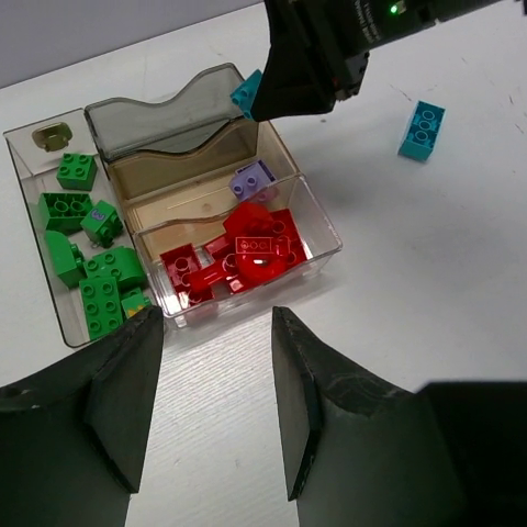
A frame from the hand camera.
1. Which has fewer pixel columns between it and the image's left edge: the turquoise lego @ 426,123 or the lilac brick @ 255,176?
the lilac brick
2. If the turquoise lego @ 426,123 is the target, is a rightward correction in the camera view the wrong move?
no
